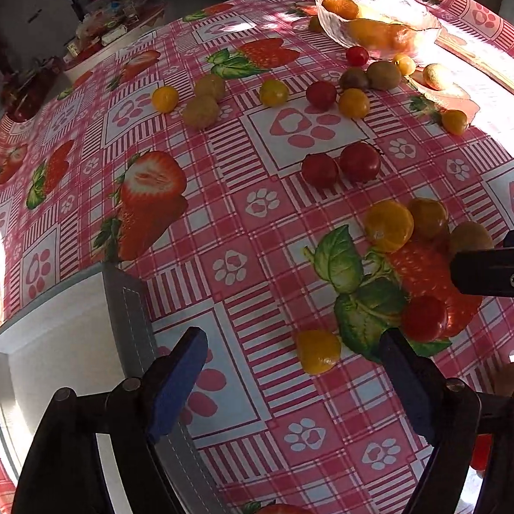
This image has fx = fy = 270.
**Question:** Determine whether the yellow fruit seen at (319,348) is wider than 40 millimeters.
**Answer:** No

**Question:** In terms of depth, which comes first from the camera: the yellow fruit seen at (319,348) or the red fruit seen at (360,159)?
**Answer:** The yellow fruit

